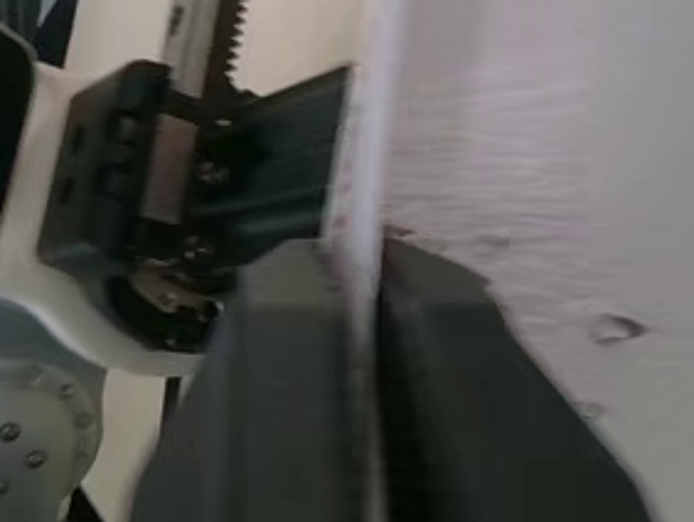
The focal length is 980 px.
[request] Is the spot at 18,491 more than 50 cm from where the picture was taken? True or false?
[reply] false
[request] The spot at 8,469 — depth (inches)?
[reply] 9.8 in
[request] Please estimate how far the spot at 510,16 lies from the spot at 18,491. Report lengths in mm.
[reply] 194 mm
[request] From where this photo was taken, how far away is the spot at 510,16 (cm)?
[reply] 12.2 cm
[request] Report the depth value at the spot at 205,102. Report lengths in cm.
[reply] 17.6 cm
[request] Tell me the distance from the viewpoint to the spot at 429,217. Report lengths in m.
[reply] 0.116 m
